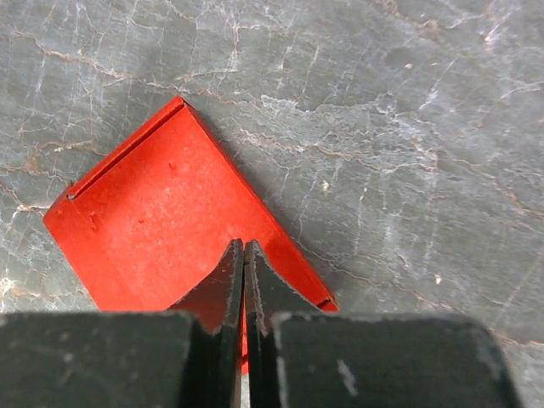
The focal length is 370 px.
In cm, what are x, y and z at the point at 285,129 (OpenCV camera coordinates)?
(0.7, -4.0, 20.0)

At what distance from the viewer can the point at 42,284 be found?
0.219m

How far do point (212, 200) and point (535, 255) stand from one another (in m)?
0.158

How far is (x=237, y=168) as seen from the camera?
0.193 metres

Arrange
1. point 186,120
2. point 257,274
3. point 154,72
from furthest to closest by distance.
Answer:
point 154,72 > point 186,120 > point 257,274

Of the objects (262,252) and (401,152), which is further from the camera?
(401,152)

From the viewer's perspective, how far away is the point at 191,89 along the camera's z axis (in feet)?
0.680

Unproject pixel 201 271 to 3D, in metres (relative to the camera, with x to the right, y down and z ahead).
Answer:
(-0.035, 0.033, 0.177)

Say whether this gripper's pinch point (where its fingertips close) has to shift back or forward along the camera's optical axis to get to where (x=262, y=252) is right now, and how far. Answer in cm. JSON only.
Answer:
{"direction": "back", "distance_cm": 2.3}

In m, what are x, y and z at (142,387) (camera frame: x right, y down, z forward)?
(-0.011, 0.015, 0.030)

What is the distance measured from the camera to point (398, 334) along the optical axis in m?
0.034

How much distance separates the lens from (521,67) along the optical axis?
18.5 centimetres

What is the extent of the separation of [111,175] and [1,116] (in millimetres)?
108

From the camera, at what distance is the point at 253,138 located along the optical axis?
0.663 ft

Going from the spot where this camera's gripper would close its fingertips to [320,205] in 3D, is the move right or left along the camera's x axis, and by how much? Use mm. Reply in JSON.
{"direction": "right", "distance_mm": 37}

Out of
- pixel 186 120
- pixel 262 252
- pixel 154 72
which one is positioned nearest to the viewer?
pixel 262 252

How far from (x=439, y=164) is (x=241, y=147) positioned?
102mm

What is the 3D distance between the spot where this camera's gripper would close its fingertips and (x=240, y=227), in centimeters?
2.6

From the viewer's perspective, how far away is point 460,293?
18.8cm

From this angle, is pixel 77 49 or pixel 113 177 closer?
pixel 113 177

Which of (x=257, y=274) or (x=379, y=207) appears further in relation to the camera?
(x=379, y=207)

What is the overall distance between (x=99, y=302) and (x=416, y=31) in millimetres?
214

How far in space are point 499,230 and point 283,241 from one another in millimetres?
107

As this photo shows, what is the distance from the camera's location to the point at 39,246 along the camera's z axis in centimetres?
21.9

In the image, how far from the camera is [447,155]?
0.621 ft

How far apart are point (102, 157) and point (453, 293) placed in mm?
207

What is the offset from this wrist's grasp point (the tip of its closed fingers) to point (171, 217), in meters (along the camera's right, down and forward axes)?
(-0.038, -0.011, 0.029)
